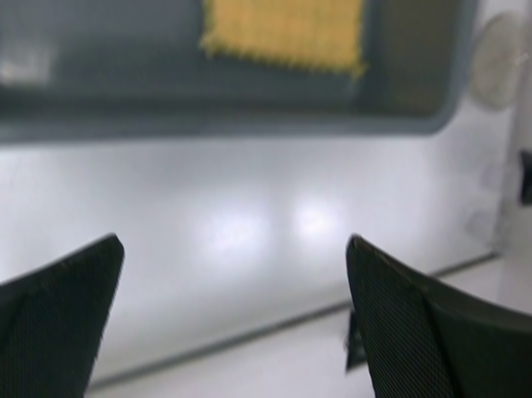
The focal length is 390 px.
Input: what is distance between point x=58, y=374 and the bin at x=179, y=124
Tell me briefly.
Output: The distance separating point x=58, y=374 and the bin at x=179, y=124 is roughly 9.1 in.
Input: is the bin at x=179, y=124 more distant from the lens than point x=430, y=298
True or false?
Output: True.
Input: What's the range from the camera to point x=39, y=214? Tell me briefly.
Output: Point x=39, y=214 has a depth from the camera of 15.6 in.
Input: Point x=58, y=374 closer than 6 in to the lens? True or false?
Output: True.
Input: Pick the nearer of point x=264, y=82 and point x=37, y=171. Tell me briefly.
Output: Between point x=264, y=82 and point x=37, y=171, the one closer to the camera is point x=37, y=171.
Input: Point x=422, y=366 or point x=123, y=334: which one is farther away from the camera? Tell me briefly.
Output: Seen from the camera, of point x=422, y=366 and point x=123, y=334 the further one is point x=123, y=334.
